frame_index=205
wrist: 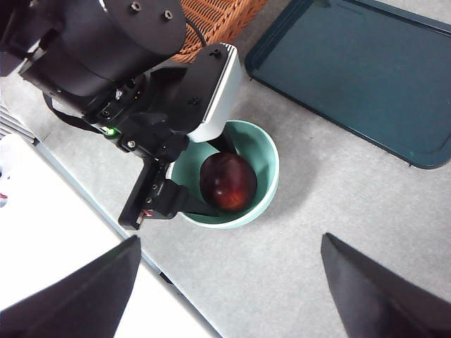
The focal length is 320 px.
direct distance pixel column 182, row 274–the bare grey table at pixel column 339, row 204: 18.8 centimetres
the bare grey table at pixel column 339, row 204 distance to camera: 33.2 centimetres
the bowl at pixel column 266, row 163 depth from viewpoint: 34.8 centimetres
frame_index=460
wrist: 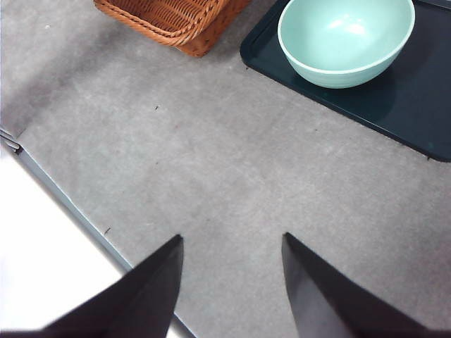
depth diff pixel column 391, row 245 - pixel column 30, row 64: -23.8 centimetres
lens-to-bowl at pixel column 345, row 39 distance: 35.0 centimetres
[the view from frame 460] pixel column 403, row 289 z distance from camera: 25.4 centimetres
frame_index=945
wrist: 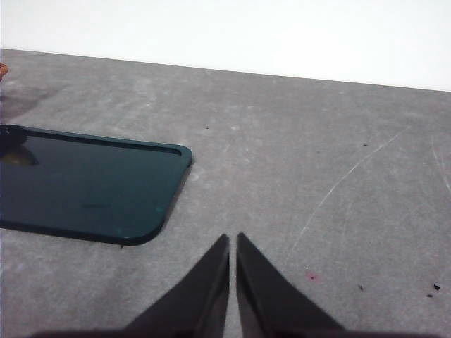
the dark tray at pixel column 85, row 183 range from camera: 33.1 centimetres
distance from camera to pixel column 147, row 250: 26.5 centimetres
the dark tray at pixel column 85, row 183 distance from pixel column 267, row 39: 47.2 centimetres
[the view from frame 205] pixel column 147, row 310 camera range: 35.3 centimetres
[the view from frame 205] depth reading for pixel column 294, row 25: 42.6 centimetres
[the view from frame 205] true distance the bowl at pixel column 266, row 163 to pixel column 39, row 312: 28.9 centimetres
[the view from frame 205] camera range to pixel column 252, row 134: 34.3 centimetres
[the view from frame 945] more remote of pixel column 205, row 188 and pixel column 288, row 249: pixel column 205, row 188
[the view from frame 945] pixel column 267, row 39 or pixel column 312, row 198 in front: pixel column 312, row 198
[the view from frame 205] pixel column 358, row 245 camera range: 31.3 centimetres
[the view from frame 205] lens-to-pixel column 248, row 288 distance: 33.0 centimetres
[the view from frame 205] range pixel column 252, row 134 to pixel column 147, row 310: 22.6 centimetres
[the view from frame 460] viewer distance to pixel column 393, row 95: 31.5 centimetres
